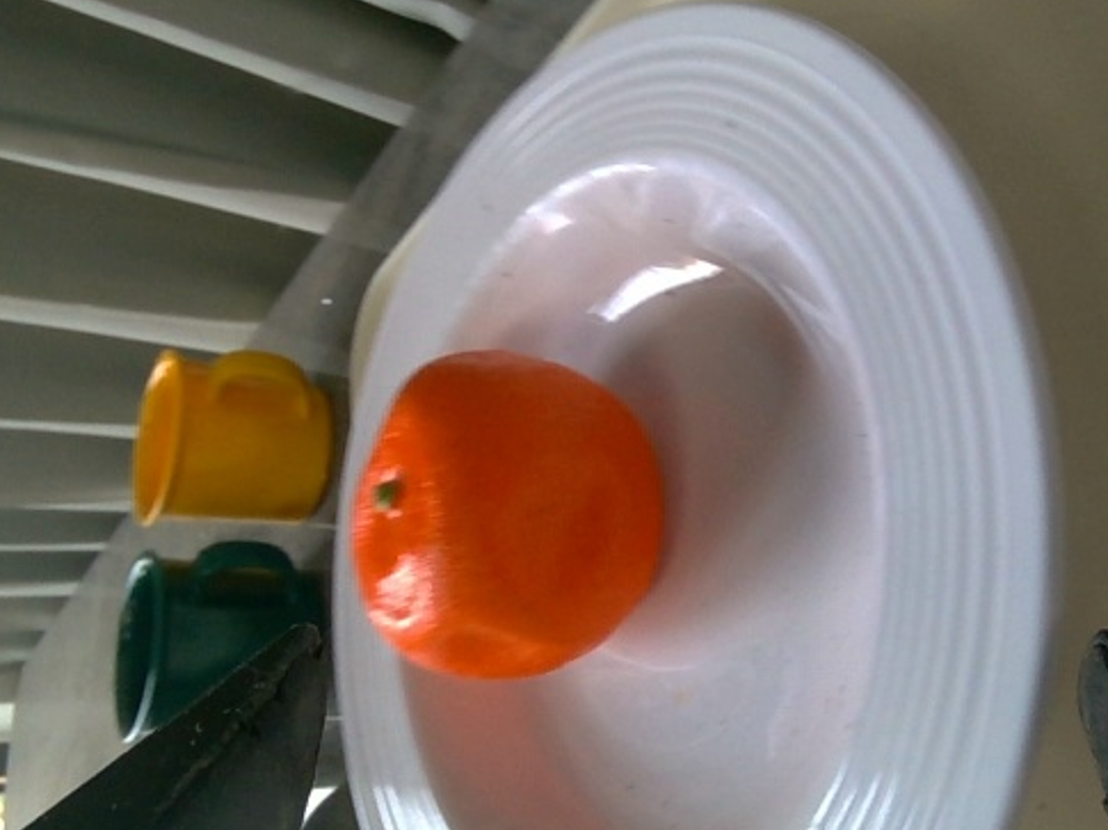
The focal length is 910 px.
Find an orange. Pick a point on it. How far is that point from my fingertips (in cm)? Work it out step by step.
Where the fingertips would meet: pixel (700, 656), depth ≈ 10.0 cm
Orange: pixel (508, 504), depth ≈ 17.5 cm
Ahead = object depth - fingertip depth = 17.5 - 10.0 = 7.5 cm
Right of the fingertips ≈ -3.1 cm
Down from the fingertips ≈ -1.2 cm
Distance = √(ahead² + right² + down²) = √(7.5² + (-3.1)² + (-1.2)²) = 8.2 cm
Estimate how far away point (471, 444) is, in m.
0.177
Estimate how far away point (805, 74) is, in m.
0.153
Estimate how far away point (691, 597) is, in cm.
20.4
